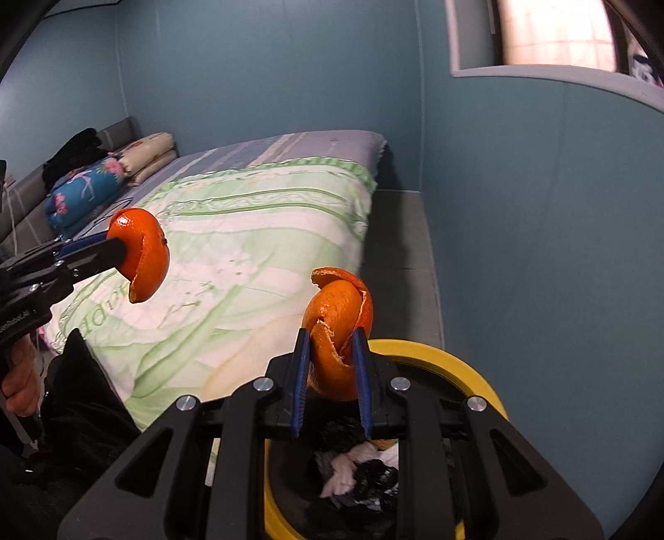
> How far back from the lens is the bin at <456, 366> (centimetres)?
It's about 24.3 cm away.
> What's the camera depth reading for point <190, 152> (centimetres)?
I'd say 187.8 cm.
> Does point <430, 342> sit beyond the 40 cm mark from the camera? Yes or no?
Yes.
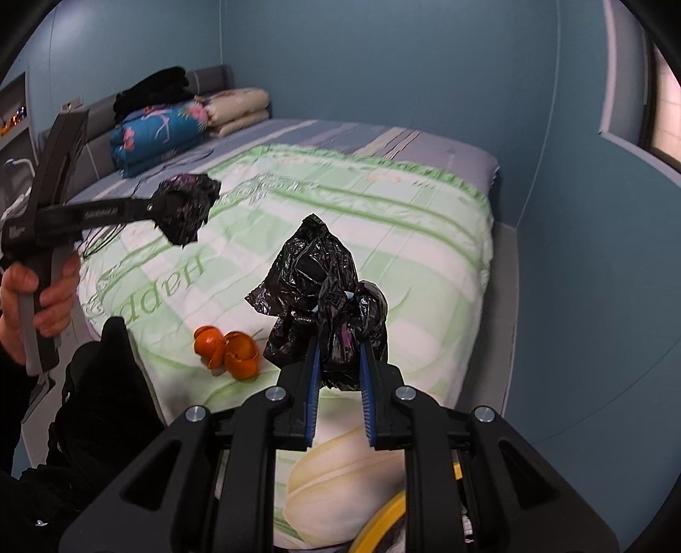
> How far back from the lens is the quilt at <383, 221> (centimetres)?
It's about 54.7 cm away.
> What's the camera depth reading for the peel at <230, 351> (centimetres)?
I'd say 30.1 cm.
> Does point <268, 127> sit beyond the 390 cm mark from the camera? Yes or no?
No.
